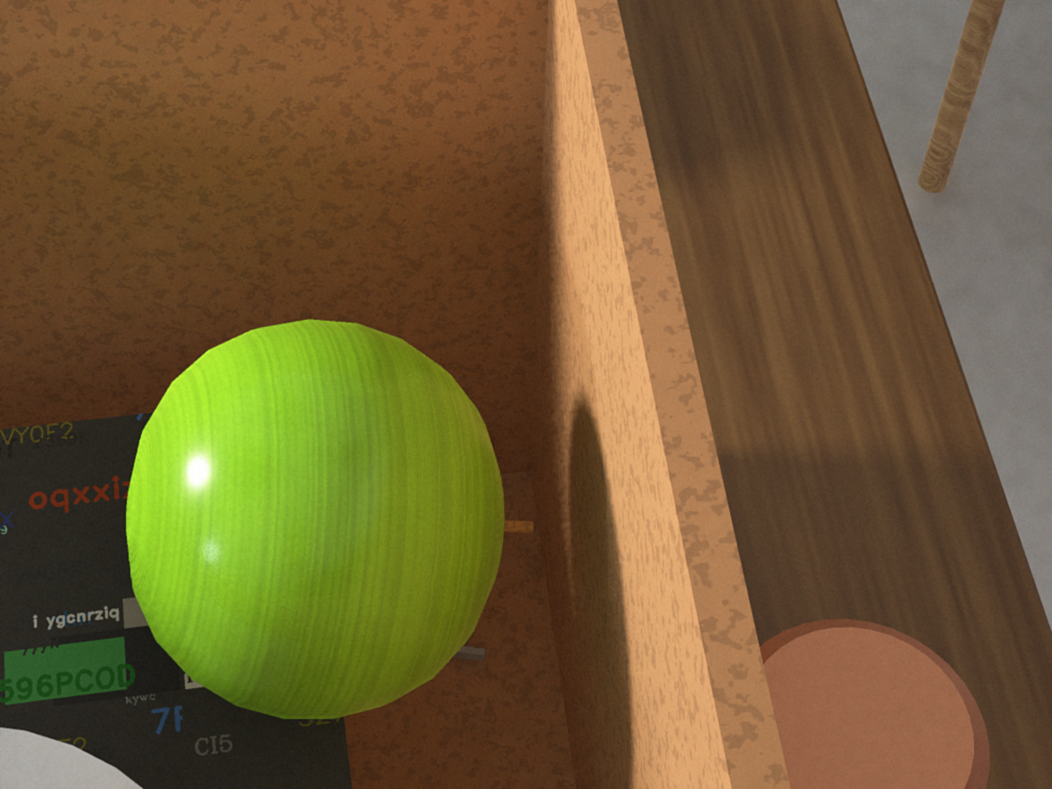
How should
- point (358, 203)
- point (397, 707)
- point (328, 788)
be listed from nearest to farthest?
point (328, 788) < point (358, 203) < point (397, 707)

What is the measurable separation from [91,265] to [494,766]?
17.2cm

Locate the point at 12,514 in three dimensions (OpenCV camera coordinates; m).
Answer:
(-0.120, 0.028, 0.404)

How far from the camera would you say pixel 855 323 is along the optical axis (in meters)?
0.57

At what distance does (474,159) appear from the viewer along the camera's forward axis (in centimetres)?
41.1

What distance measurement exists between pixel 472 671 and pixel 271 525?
0.18 metres

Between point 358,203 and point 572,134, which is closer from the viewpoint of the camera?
point 572,134

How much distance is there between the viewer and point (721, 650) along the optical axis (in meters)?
0.25

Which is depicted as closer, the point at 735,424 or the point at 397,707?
the point at 397,707

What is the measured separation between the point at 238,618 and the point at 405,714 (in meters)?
0.16

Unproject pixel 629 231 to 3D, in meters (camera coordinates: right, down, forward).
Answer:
(0.018, -0.028, 0.298)

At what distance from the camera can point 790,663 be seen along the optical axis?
346 mm

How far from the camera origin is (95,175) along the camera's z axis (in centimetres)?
40.0

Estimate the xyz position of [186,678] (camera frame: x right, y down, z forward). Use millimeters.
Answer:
(-76, 64, 388)

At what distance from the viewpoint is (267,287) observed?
440 millimetres

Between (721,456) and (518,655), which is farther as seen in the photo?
(721,456)

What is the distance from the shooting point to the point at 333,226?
42.4cm

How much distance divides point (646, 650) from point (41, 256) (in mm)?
195

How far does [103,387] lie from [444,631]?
166 mm

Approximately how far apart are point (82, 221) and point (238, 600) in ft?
0.42

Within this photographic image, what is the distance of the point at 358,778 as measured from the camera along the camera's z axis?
468mm

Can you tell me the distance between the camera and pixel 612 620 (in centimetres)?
35.6

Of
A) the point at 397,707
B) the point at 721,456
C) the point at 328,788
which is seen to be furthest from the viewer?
the point at 721,456
